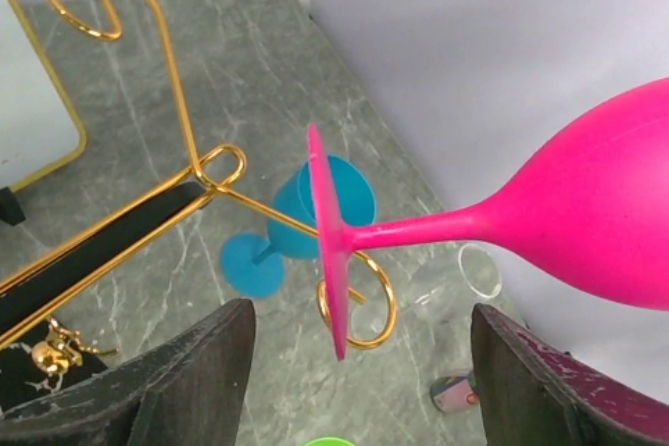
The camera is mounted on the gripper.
- How far to the left or right of where the gripper is pointing is the gold-rimmed white tray at (2, 122)?
- 303mm to the left.
- The gold-rimmed white tray at (2, 122) — how far ahead of the fingertips along the approach axis?
- 274mm.
